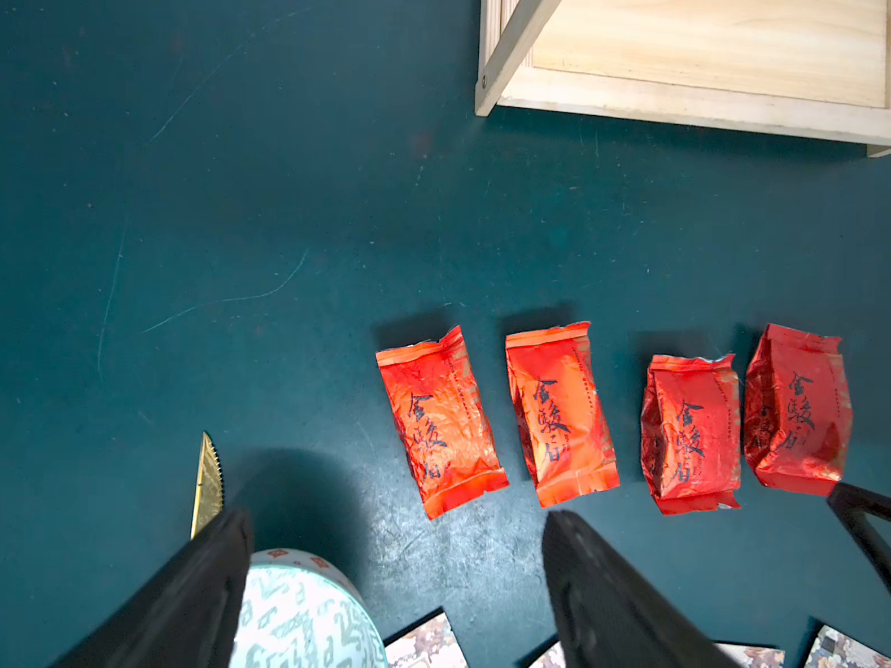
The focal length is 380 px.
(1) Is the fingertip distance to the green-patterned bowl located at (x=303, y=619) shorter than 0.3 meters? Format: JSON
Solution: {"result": true}
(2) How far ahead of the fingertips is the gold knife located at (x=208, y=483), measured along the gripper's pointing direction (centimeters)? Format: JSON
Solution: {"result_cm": 10.1}
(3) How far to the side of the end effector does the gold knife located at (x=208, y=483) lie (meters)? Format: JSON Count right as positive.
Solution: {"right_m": -0.115}
